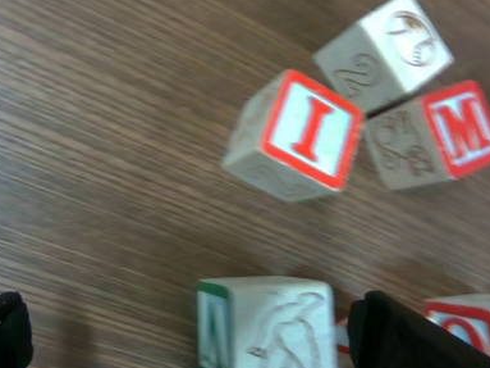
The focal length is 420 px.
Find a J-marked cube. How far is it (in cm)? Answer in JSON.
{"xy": [296, 133], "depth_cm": 12.3}
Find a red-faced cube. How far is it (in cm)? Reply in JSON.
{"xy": [433, 136], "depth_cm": 13.8}
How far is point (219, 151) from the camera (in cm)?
14.8
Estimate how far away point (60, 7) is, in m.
0.141
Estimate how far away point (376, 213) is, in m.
0.162
